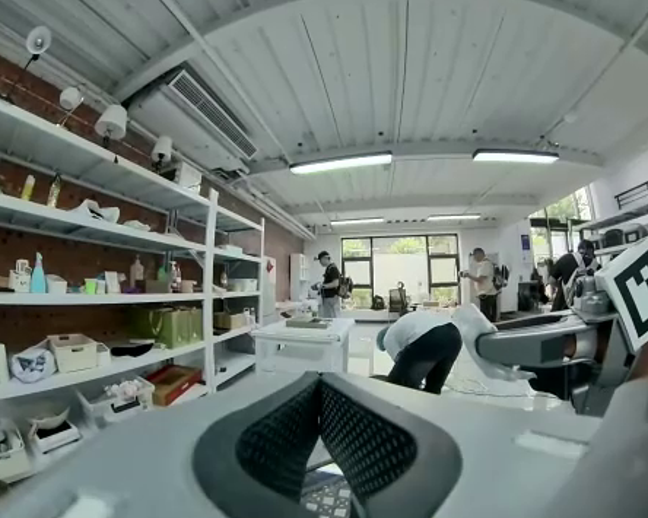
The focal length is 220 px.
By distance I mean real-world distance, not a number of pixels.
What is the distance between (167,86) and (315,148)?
6.112ft

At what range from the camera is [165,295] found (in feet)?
4.39

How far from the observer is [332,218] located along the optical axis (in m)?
5.23

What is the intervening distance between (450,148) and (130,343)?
3815 millimetres

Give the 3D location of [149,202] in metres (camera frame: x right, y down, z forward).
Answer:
(-1.602, -0.542, 1.680)

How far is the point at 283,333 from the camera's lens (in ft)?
4.74

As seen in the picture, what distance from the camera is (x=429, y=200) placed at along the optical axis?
13.719 feet

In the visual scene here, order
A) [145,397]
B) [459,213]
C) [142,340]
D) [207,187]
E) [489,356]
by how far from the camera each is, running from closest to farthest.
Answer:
[489,356]
[145,397]
[142,340]
[207,187]
[459,213]

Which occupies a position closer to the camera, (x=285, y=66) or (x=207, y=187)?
(x=285, y=66)

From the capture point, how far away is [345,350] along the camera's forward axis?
1.92 m

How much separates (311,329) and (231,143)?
2.01 meters

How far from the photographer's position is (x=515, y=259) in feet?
16.42

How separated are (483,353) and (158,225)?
8.299 feet

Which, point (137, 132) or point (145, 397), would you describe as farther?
point (137, 132)

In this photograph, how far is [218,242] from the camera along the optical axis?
9.249 ft

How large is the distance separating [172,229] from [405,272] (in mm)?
5093

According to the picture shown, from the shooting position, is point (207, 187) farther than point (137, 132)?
Yes

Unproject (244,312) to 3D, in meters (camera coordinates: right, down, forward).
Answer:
(-0.935, 0.636, 2.456)

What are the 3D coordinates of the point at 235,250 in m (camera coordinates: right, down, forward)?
(-0.940, -0.098, 2.248)

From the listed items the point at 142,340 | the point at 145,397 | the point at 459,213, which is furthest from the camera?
the point at 459,213

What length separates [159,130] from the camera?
5.428ft

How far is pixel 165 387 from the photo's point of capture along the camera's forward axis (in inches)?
52.27

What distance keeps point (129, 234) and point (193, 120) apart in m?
1.25
